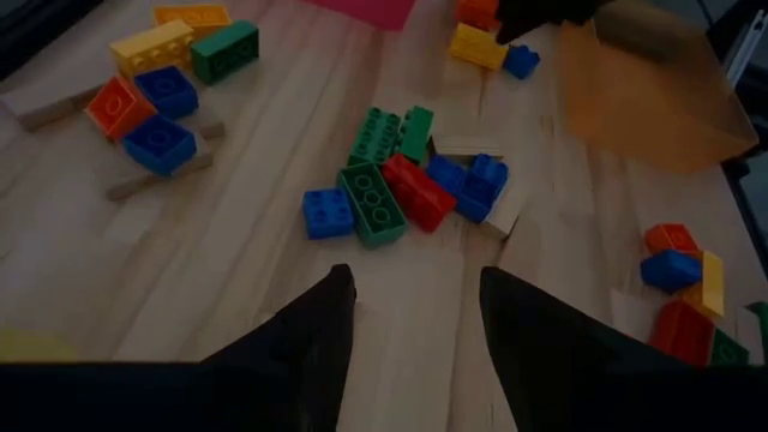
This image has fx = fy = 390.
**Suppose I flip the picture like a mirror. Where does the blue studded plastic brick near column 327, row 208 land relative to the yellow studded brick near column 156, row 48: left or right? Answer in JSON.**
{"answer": "left"}

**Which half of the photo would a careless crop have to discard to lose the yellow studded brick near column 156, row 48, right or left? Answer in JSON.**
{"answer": "left"}

